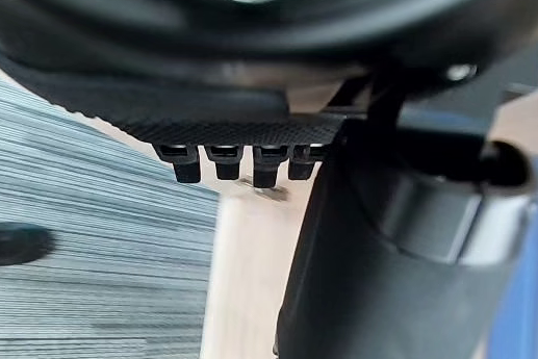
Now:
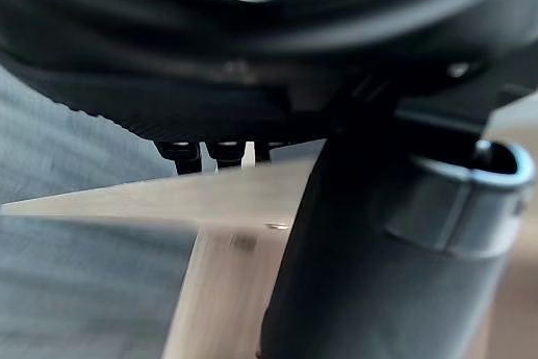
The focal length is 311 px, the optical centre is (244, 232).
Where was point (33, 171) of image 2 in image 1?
[10, 162]
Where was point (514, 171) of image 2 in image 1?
on the gripper
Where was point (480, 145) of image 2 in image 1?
on the gripper
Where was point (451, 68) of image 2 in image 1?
on the gripper
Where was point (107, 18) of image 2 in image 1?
on the gripper
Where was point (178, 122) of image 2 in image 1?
on the gripper
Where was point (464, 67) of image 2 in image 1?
on the gripper
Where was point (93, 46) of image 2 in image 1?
on the gripper
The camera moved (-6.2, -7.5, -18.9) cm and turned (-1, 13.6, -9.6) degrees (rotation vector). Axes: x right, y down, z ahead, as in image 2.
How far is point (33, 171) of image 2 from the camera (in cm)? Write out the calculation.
Same point in image 1: (10, 162)
Lens distortion: small
With the camera's turn undone = (10, 162) rotated by (1, -13.6, 9.6) degrees = (-114, 83)
Parallax in x = -114 - 33 = -147 px
Pixels from centre = -114 - 244 = -358 px
Depth = (focal length · move right - pixels from centre · move ahead) / parallax = (311 · (-6.2) - (-358) · (-18.9)) / (-147) = (-1928.2 - 6766.2) / (-147) = -8694.4 / (-147) = 59.1 cm
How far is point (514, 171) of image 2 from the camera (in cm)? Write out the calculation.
Same point in image 1: it moves with the camera, so can't triangulate
Depth ≈ 4.5 cm
